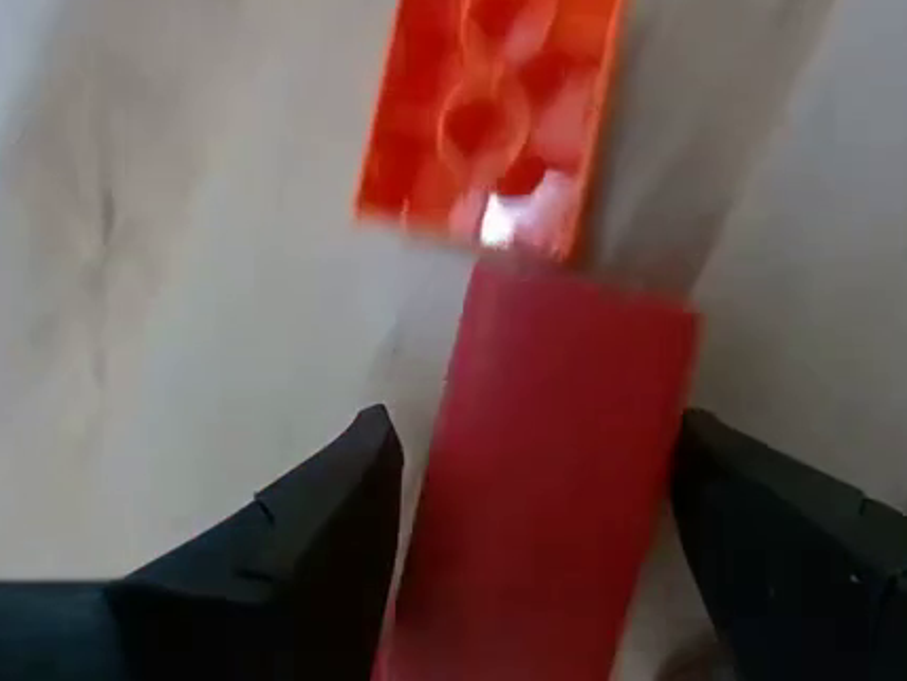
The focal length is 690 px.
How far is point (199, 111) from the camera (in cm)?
12.8
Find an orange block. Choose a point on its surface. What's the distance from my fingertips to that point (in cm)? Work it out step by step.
Where the fingertips would meet: pixel (533, 447), depth ≈ 11.0 cm
Orange block: pixel (478, 161), depth ≈ 9.8 cm
Forward = object depth - fingertip depth = 9.8 - 11.0 = -1.2 cm
Right of the fingertips ≈ -0.9 cm
Down from the fingertips ≈ -4.3 cm
Distance = √(forward² + right² + down²) = √((-1.2)² + (-0.9)² + (-4.3)²) = 4.6 cm
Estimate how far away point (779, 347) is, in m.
0.112
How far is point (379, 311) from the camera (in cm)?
12.2
